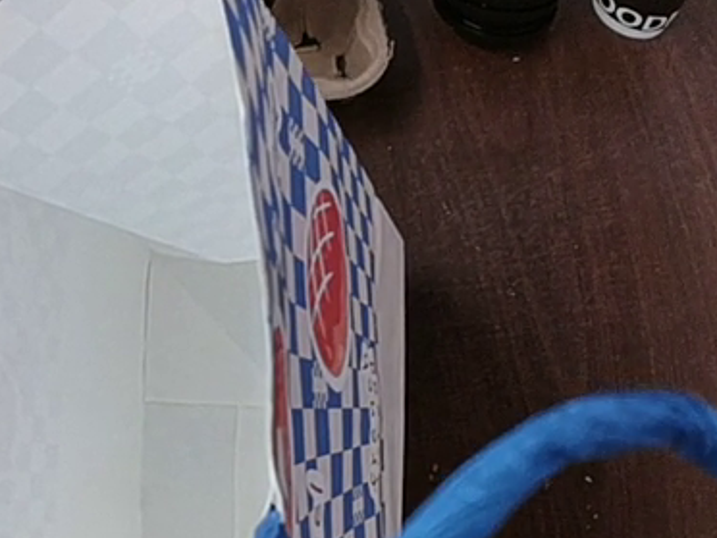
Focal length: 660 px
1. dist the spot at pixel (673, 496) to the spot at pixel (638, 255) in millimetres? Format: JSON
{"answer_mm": 148}
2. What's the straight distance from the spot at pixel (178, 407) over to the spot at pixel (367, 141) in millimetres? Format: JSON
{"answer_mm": 206}
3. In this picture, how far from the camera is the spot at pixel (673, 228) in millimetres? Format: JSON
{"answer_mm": 394}
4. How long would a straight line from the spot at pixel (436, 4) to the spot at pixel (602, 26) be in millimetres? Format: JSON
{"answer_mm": 128}
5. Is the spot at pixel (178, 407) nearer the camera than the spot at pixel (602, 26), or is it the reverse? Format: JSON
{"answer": "spot at pixel (178, 407)"}
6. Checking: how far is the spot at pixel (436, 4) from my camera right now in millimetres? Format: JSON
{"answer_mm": 435}
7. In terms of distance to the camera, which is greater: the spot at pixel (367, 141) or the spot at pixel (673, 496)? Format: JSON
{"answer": "spot at pixel (367, 141)"}
